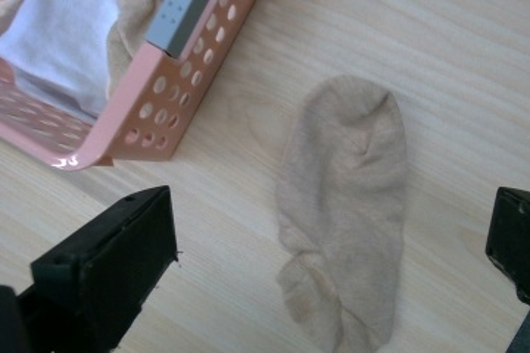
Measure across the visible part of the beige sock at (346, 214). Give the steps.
Real span ≈ 8.0 cm
Edge pixels: (277, 209), (403, 219)
Apparent span = √((403 - 277)² + (219 - 209)²) = 126 px
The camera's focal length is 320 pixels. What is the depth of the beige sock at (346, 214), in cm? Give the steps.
Depth = focal length · real span / apparent span = 320 · 8.0 / 126 = 20.3 cm
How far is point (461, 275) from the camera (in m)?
0.197
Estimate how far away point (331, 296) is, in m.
0.203
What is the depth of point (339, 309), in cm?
20.3
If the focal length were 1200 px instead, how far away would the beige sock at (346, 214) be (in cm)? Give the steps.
Depth = focal length · real span / apparent span = 1200 · 8.0 / 126 = 76.2 cm
